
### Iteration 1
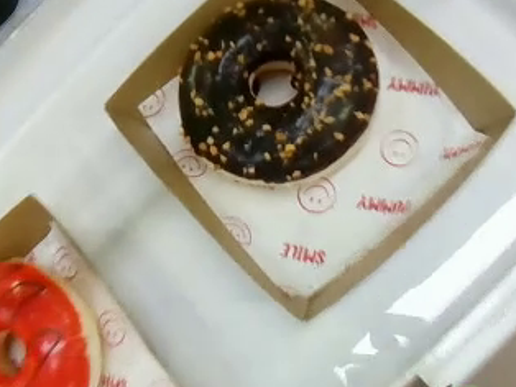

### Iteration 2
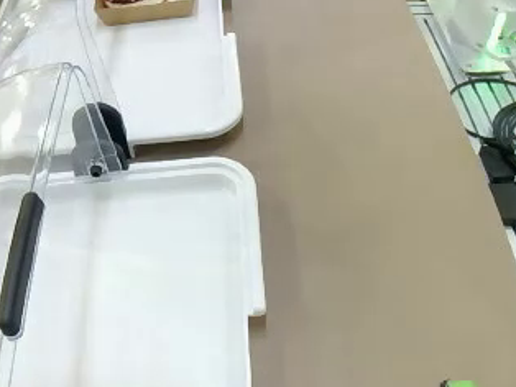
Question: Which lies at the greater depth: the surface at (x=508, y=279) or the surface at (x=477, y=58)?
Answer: surface at (x=477, y=58)

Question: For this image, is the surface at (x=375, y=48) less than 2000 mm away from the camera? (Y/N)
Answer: Y

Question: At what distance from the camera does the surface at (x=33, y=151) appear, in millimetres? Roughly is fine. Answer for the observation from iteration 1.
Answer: 314

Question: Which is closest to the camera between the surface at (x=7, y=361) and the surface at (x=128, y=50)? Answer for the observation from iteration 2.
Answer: surface at (x=7, y=361)

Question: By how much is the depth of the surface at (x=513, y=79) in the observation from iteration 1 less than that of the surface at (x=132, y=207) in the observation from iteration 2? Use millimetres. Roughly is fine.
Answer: 313

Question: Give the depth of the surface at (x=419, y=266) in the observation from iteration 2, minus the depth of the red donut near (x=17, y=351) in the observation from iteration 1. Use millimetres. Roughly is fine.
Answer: 271

